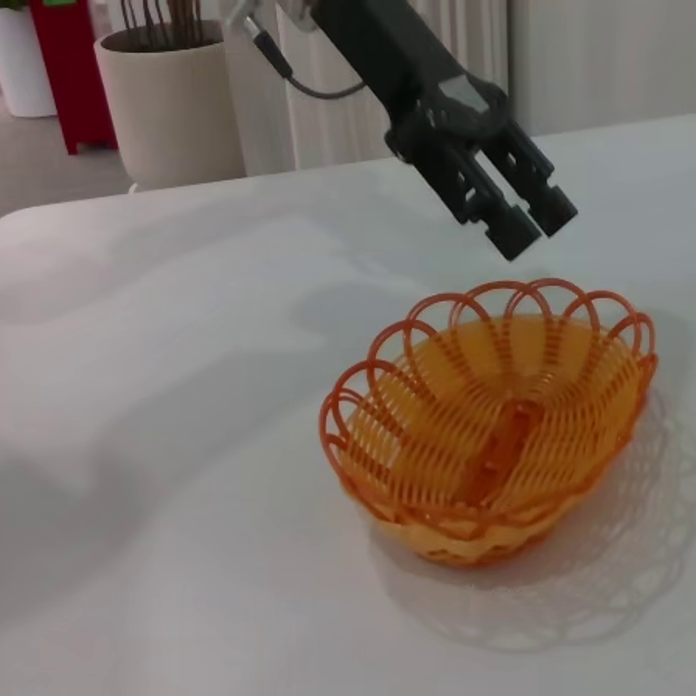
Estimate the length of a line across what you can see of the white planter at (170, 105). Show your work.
Actual span ≈ 22.5 cm
Edges: (111, 116), (229, 96)
Apparent span = sqrt((229 - 111)^2 + (116 - 96)^2) = 120 px
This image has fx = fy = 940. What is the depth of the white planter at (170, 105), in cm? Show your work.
Distance from the camera = focal length * actual span / apparent span = 940 * 22.5 / 120 = 176.2 cm
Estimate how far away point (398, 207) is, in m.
0.647
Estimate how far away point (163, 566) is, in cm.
35.2
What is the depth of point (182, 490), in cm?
39.0
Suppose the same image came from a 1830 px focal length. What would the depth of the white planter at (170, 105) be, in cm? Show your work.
Distance from the camera = focal length * actual span / apparent span = 1830 * 22.5 / 120 = 343.1 cm
